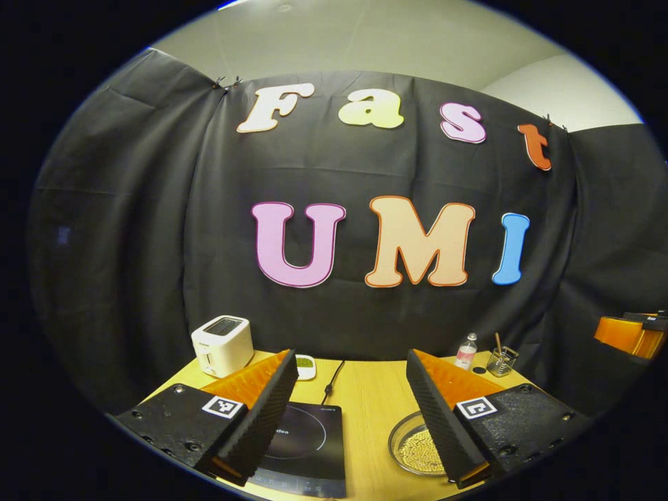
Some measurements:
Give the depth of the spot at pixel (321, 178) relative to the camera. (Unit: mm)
Approximately 687 millimetres.

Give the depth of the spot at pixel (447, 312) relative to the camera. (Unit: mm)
Approximately 679 millimetres.

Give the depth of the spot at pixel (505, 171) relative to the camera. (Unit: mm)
Approximately 652 millimetres.

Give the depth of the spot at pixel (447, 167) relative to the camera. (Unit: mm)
Approximately 659 millimetres.

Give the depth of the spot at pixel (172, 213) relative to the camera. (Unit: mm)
Approximately 671 millimetres.

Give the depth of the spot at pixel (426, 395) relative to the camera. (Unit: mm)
Approximately 89 millimetres.

